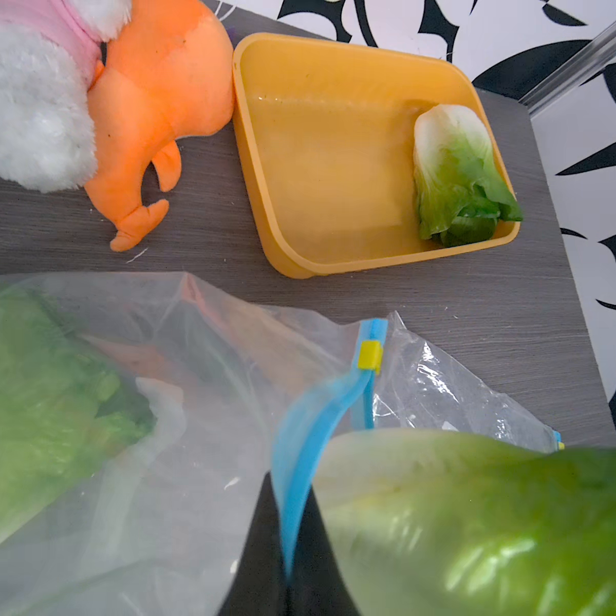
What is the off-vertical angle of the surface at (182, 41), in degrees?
69
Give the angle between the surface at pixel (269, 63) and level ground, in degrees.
81
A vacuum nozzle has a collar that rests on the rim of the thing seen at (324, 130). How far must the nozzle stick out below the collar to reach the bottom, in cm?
6.3
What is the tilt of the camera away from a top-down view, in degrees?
30
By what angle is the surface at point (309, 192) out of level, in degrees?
2
